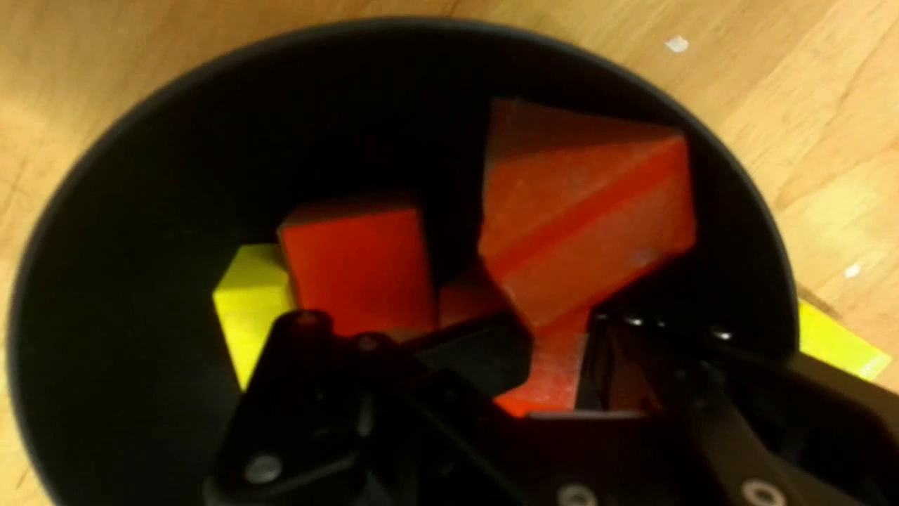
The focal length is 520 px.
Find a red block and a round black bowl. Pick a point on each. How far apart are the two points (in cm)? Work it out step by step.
Red block: pixel (351, 241), depth ≈ 12.9 cm
Round black bowl: pixel (120, 374), depth ≈ 13.0 cm
Difference in the image plane ≈ 6.7 cm
Depth difference = 13.0 - 12.9 = 0.1 cm
Total distance = √(difference in the image plane² + depth difference²) = √(6.7² + 0.1²) = 6.7 cm
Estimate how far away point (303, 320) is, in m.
0.12
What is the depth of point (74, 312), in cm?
11.2
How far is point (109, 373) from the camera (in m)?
0.13
